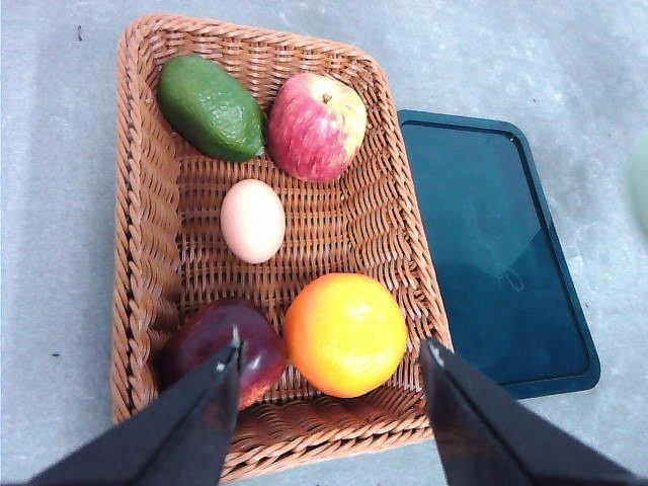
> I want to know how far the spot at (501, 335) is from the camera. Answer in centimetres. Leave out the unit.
39.0
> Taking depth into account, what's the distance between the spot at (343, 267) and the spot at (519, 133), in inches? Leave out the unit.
10.6
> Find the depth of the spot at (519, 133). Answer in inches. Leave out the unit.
19.3
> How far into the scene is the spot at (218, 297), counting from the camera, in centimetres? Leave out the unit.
31.3
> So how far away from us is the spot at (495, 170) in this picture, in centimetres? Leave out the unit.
46.4
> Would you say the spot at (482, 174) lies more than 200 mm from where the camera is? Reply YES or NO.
YES
